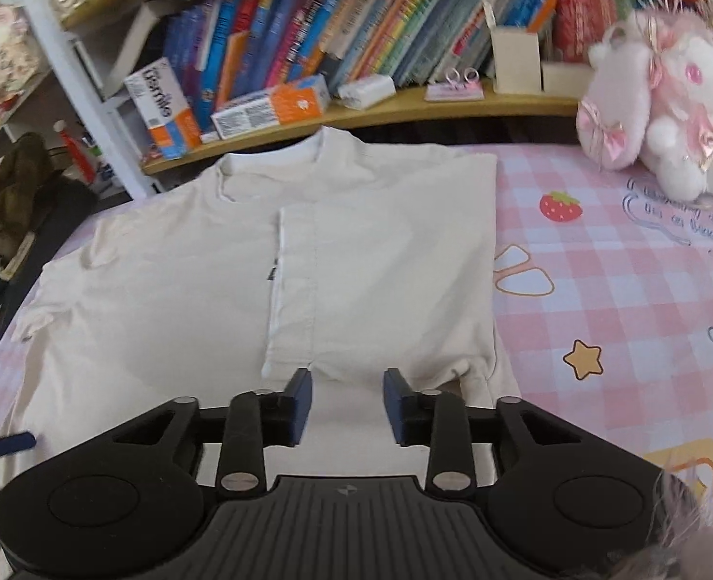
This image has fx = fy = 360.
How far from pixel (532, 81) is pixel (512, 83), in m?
distance from pixel (512, 83) to pixel (532, 81) is roughly 0.024 meters
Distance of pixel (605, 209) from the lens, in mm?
Looking through the camera, pixel (605, 209) is about 240 millimeters away.
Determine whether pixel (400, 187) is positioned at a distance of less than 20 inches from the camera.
Yep.
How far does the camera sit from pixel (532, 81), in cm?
In this image, the depth of pixel (532, 81) is roughly 30.6 centimeters.
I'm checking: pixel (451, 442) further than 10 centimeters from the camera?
Nope.
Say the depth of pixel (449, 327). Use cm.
Pixel (449, 327) lies at roughly 19.8 centimeters from the camera.
